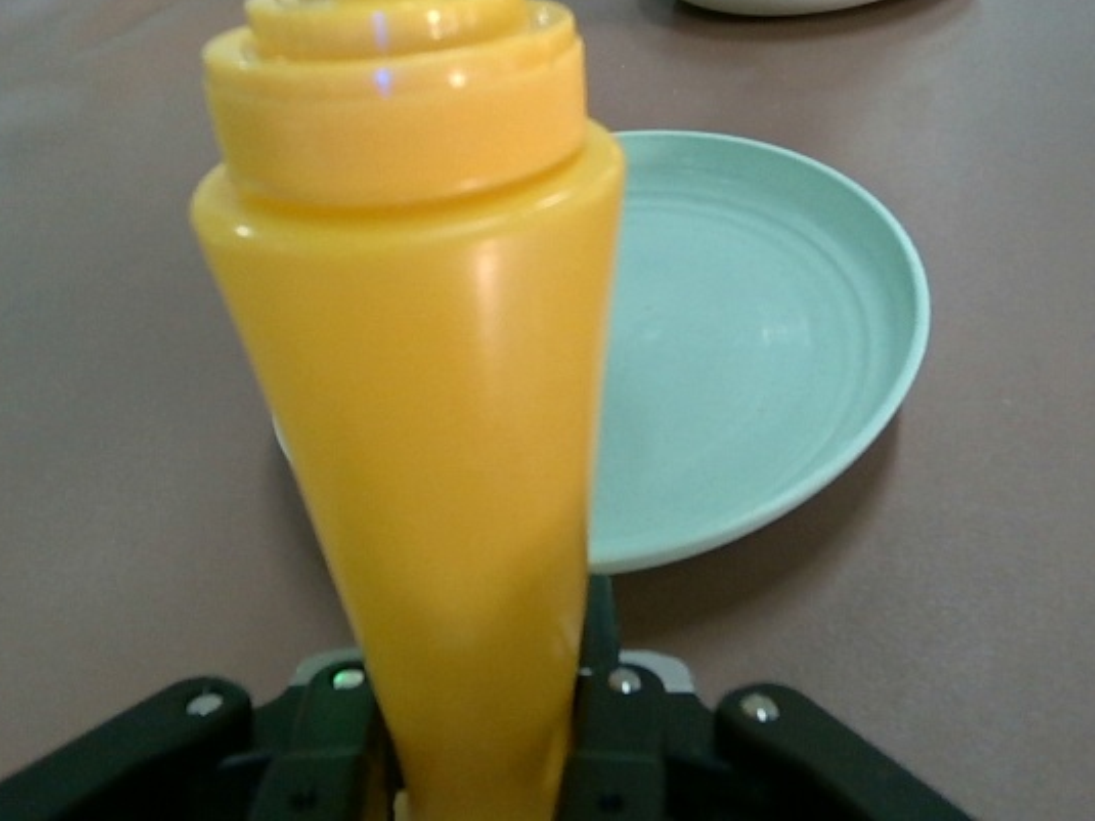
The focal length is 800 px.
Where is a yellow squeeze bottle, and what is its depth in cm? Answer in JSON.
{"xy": [406, 211], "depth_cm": 6.1}
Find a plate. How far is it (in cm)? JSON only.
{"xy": [774, 314], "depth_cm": 25.3}
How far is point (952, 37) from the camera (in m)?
0.39
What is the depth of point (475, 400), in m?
0.07
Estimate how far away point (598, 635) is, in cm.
13.2
